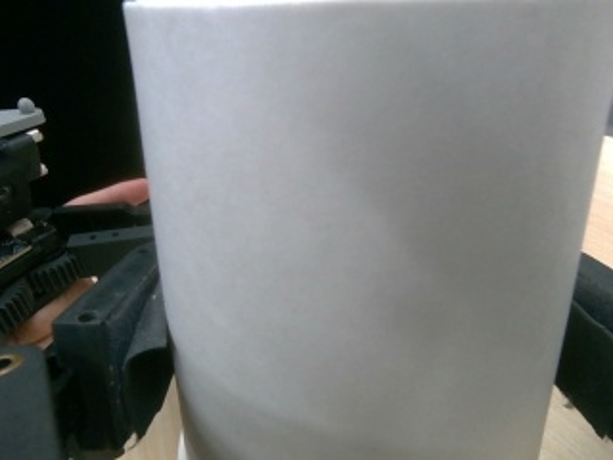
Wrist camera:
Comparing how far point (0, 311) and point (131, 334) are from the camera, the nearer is point (131, 334).
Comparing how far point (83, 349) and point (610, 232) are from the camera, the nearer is point (83, 349).
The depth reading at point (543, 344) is 6.0 centimeters.
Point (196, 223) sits 5.4 centimeters from the camera.
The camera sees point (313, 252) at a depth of 4.8 centimeters.
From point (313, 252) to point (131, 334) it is 3.8 centimeters.
